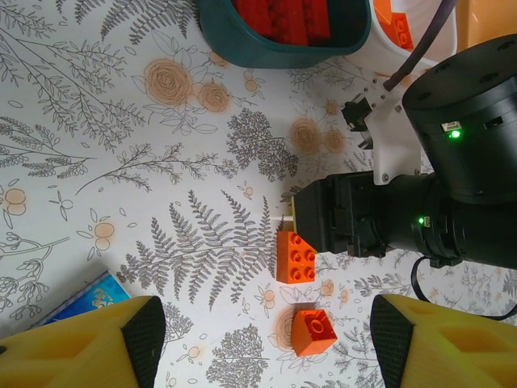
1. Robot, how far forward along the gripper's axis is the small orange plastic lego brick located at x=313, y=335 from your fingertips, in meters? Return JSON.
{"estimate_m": 0.132}
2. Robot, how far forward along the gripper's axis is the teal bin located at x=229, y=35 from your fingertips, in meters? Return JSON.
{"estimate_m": 0.208}
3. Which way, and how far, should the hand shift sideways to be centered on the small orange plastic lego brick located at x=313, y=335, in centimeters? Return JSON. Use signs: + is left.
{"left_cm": -4.5}
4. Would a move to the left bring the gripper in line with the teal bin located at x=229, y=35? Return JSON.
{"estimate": true}
